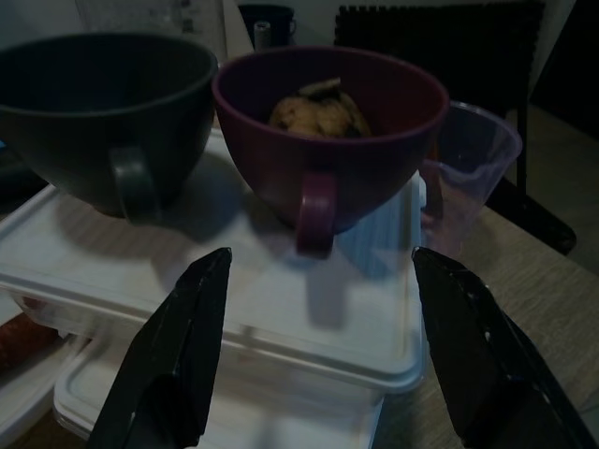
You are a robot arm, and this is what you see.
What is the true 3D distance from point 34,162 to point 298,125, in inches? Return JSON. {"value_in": 4.5}
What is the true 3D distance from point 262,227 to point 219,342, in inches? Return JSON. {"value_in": 4.3}
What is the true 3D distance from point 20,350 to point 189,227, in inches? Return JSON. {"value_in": 5.0}
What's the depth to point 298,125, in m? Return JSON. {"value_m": 0.187}
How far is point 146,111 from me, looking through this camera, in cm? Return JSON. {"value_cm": 14.8}
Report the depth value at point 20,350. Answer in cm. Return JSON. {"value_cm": 21.9}
